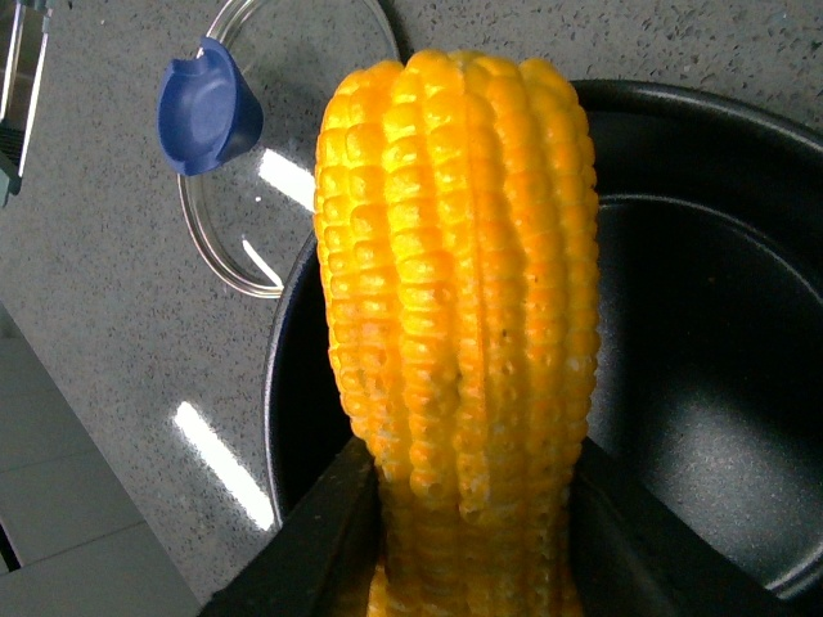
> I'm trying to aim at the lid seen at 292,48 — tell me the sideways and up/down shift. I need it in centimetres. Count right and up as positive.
[-7.0, 5.7]
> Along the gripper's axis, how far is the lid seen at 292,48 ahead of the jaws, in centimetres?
22.1
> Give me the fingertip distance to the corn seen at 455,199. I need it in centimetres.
4.7
